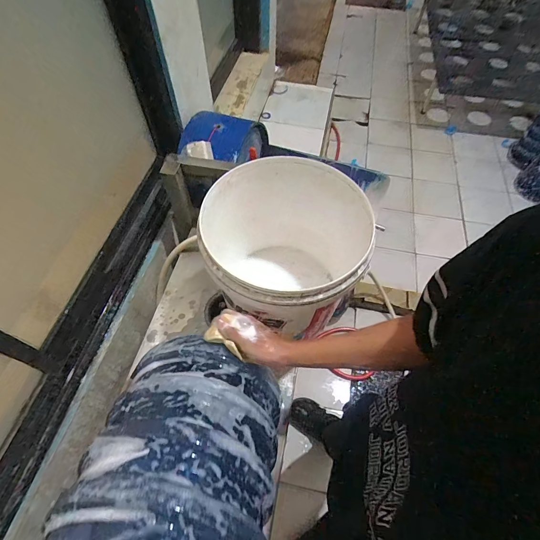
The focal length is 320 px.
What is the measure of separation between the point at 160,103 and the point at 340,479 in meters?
1.422

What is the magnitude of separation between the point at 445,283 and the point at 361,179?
721 millimetres

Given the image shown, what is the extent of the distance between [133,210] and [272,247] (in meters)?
0.405

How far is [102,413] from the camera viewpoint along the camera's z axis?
808mm

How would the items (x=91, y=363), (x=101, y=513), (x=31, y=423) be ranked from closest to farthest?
(x=101, y=513) < (x=31, y=423) < (x=91, y=363)

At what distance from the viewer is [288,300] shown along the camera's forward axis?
0.495m

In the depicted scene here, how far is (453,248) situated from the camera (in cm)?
182.4

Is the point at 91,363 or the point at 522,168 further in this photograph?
the point at 522,168

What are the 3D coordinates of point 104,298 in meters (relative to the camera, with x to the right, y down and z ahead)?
(-0.405, 0.071, 0.793)

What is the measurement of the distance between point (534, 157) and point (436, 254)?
2.973 feet

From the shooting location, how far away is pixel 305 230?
0.764 m

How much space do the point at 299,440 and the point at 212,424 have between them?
1002 millimetres

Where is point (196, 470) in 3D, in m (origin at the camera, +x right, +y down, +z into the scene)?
(-0.083, 0.224, 0.363)

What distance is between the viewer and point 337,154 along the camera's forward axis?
2351mm

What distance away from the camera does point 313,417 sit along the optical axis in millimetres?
1300

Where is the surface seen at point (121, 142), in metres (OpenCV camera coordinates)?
(-0.455, -0.392, 0.994)

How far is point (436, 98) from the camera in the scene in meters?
2.308

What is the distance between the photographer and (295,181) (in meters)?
0.641

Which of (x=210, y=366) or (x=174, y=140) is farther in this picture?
(x=174, y=140)

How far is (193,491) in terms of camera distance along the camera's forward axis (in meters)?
0.337

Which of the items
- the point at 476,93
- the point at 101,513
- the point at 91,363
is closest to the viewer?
the point at 101,513

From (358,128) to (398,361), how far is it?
2.228 m

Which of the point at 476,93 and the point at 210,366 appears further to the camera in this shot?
the point at 476,93
